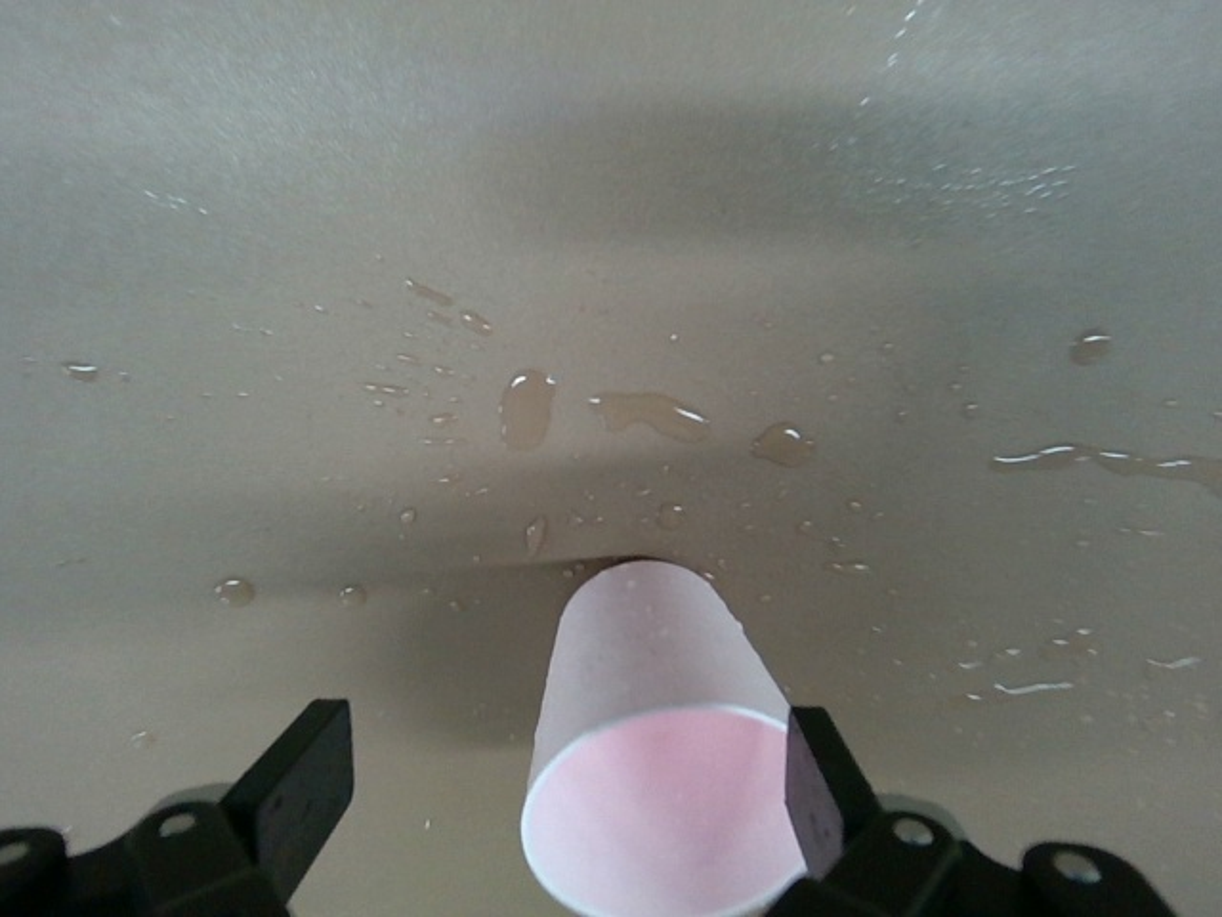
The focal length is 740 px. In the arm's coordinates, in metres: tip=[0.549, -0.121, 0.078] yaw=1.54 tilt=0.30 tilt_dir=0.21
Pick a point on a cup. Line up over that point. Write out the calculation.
Cup: pixel (655, 816)
Spot straight below the gripper: (569, 719)
Error right in the picture ≈ 0.021 m
Error up in the picture ≈ -0.042 m
Picture right, in the arm's axes = (cos(yaw), sin(yaw)) = (cos(1.54), sin(1.54)) = (0.031, 1.000)
Picture up, in the arm's axes = (-sin(yaw), cos(yaw)) = (-1.000, 0.031)
Move = error right × picture right + error up × picture up = 0.021 × (0.031, 1.000) + (-0.042) × (-1.000, 0.031) = (0.043, 0.020) m
New position = tip + move = (0.549, -0.121) + (0.043, 0.020) = (0.592, -0.101) m
Length of the move = √(0.043² + 0.020²) = 0.047 m
Lined up already (within 0.02 m)? 0.047 ≥ 0.02, so no
